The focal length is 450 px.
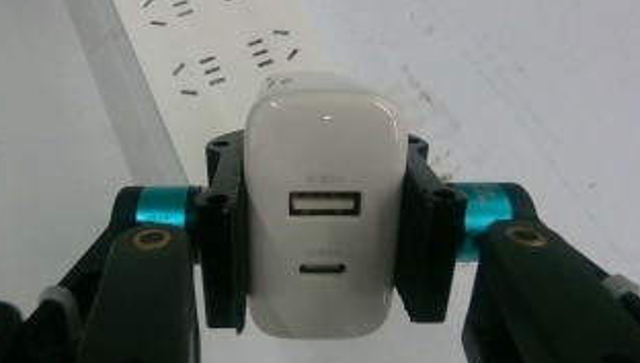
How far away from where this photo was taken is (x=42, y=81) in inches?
8.95

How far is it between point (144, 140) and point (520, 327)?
8.08 inches

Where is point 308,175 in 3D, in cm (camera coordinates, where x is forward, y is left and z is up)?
(9.3, 0.3, 0.1)

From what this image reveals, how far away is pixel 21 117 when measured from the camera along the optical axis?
0.219m

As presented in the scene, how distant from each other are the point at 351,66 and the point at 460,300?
5.42 inches

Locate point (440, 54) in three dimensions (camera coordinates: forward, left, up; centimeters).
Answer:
(26.9, -6.9, 7.4)

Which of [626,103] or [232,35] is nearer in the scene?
[232,35]

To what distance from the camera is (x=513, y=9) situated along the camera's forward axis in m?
0.288

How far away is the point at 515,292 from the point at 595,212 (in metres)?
0.219

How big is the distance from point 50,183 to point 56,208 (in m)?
0.014

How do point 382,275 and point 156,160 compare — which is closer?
point 382,275

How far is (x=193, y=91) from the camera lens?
0.206m

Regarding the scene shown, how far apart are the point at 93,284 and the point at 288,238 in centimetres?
4.1

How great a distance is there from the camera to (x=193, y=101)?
204mm

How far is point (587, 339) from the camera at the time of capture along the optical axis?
5.7 centimetres

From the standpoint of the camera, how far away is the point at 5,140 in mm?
214

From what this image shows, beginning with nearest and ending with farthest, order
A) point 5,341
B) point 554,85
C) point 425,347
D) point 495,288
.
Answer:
point 5,341 < point 495,288 < point 425,347 < point 554,85

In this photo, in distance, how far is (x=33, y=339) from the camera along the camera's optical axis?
5.7 centimetres

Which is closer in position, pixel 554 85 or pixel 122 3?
pixel 122 3

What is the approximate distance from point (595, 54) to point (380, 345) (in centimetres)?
21.8

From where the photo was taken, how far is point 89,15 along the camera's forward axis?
244 millimetres

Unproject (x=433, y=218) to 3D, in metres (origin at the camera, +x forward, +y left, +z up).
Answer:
(0.085, -0.021, -0.007)

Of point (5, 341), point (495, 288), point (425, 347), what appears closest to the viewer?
point (5, 341)
